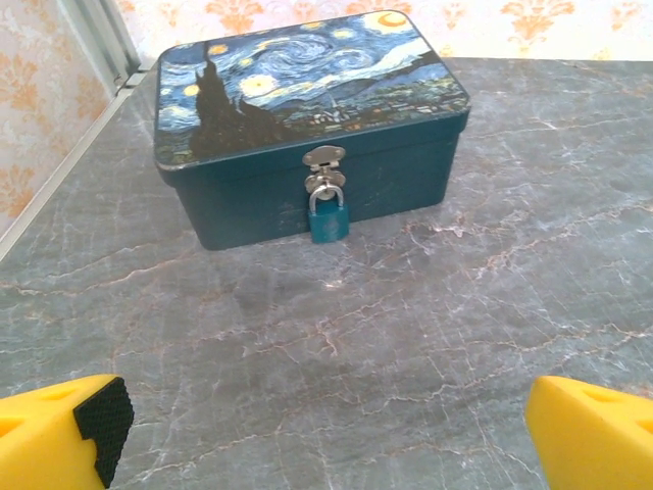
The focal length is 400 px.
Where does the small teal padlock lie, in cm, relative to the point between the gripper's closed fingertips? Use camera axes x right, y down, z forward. (0.3, -5.1, 14.9)
